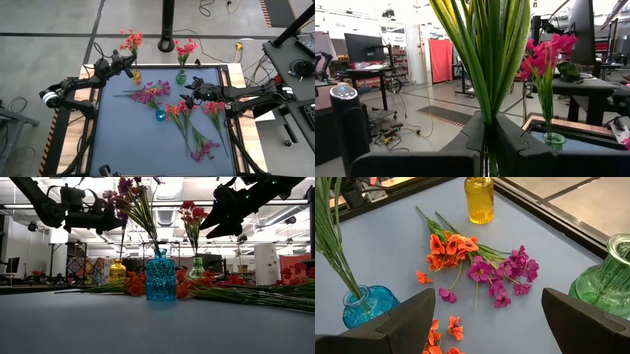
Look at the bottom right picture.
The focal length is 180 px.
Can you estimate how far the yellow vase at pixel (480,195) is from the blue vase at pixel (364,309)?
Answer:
Around 30.6 cm.
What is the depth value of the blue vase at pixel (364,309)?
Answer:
The camera is 21.5 cm from the blue vase at pixel (364,309).
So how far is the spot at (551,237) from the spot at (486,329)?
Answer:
I'd say 24.5 cm.
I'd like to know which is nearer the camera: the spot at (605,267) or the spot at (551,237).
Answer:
Looks like the spot at (605,267).
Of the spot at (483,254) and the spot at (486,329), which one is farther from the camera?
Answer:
The spot at (483,254) is further away.
